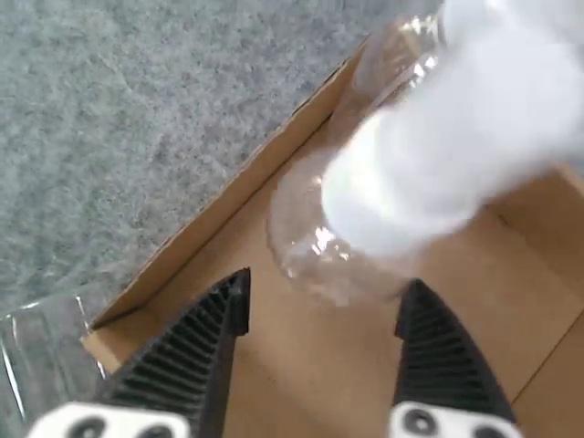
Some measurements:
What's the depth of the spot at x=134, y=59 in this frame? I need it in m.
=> 0.204 meters
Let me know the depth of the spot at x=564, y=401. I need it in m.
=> 0.191 meters
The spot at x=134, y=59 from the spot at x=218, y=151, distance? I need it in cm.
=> 6.2 centimeters
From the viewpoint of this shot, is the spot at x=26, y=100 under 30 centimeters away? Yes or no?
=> yes
